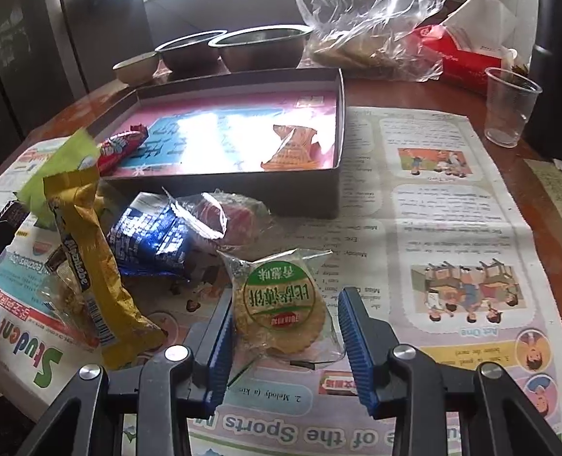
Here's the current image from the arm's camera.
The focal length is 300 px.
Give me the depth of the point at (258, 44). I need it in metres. ~0.363 metres
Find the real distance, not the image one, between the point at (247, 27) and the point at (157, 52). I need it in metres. ~0.861 metres
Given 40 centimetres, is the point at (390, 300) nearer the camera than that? Yes
